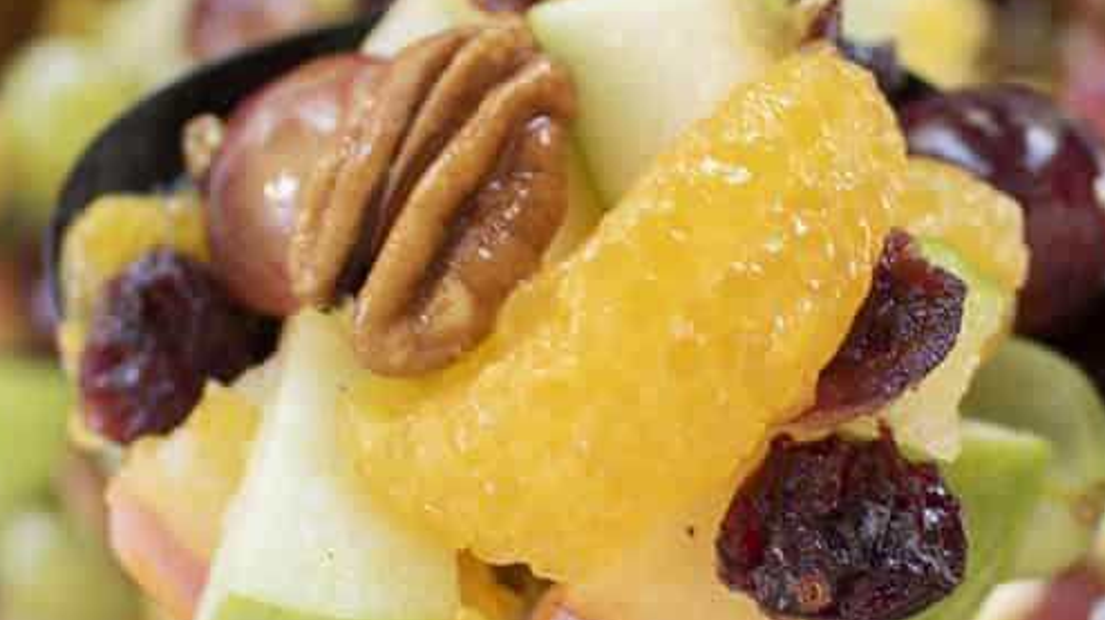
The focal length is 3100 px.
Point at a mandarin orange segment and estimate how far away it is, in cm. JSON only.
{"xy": [656, 334], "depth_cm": 20.0}
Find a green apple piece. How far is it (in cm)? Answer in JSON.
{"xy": [318, 542], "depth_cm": 21.5}
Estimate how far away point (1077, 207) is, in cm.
23.7
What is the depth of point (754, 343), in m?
0.201
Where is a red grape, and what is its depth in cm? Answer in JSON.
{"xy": [271, 177], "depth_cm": 22.8}
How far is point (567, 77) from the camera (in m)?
0.223
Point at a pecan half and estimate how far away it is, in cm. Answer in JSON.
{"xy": [435, 195], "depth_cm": 21.4}
